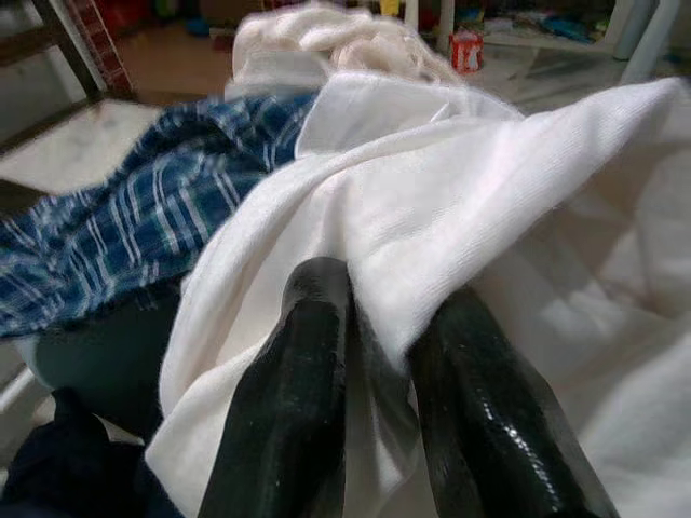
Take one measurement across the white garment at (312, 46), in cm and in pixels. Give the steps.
Physical size: about 12.6 cm
Opposite edges: (232, 51), (423, 41)
Apparent size = sqrt((423 - 232)^2 + (51 - 41)^2) = 191 px
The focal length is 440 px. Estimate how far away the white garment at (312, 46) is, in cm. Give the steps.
Depth = focal length * physical size / apparent size = 440 * 12.6 / 191 = 29.0 cm
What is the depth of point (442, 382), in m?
0.07
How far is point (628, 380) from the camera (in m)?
0.10
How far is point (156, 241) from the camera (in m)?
0.18
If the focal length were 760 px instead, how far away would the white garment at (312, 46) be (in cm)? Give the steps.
Depth = focal length * physical size / apparent size = 760 * 12.6 / 191 = 50.1 cm
